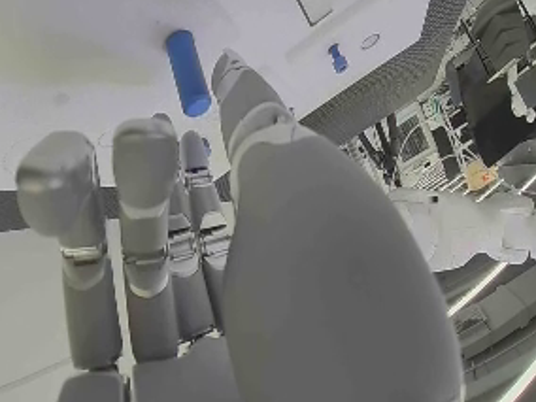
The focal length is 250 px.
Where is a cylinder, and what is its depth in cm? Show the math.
Location: (182, 48)
Endpoints: (177, 30), (199, 114)
Size in the image = sqrt((199 - 177)**2 + (114 - 30)**2) = 87 px
Physical size ~ 4.4 cm
Distance from the camera = focal length * physical size / size in the image = 250 * 4.4 / 87 = 12.6 cm
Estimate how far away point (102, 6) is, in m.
0.10
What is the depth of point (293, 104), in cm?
30.0
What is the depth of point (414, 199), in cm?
40.9
